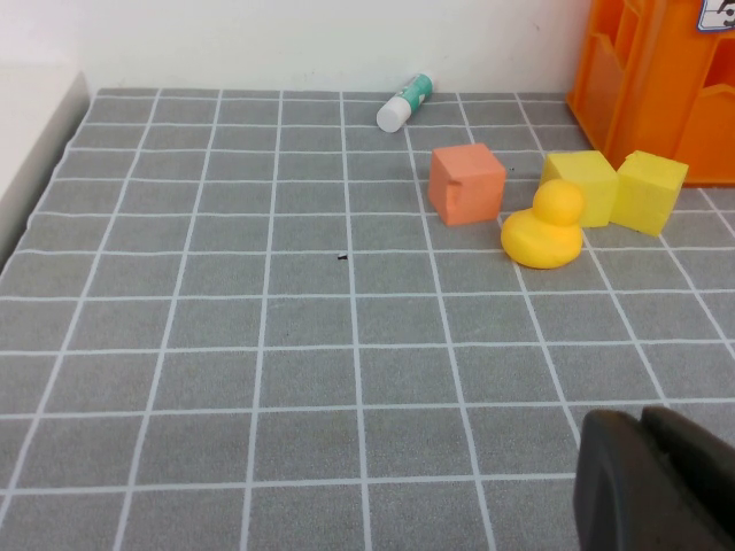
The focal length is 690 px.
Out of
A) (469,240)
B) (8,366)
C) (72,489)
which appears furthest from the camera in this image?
(469,240)

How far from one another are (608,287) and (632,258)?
3.4 cm

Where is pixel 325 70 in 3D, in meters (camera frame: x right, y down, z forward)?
(-0.036, -0.174, 0.576)

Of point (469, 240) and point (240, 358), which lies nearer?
point (240, 358)

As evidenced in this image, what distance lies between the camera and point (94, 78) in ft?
1.884

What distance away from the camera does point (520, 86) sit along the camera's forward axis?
59.0 cm

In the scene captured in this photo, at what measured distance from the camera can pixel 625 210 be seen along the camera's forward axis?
0.434 metres

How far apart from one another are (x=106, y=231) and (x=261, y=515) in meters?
0.225

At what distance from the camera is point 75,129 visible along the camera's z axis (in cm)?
54.0

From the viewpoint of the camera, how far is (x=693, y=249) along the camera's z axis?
1.393ft

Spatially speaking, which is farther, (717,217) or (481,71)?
(481,71)

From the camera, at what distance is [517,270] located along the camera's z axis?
407 millimetres

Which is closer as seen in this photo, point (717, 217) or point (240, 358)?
point (240, 358)

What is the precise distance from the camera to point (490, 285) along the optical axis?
0.396 meters

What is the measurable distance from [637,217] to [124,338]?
0.311 meters

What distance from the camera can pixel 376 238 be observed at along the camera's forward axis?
1.407ft

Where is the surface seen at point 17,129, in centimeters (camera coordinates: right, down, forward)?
(-24.9, -10.6, 49.2)

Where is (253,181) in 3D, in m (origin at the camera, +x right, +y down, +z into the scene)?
(-0.080, -0.067, 0.477)

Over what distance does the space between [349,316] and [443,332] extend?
2.04 inches

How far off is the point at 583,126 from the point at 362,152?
0.175m

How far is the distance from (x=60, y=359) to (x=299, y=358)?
0.118m

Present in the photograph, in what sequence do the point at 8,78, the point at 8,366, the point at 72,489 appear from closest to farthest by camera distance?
the point at 72,489 → the point at 8,366 → the point at 8,78

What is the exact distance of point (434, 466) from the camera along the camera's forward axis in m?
0.302
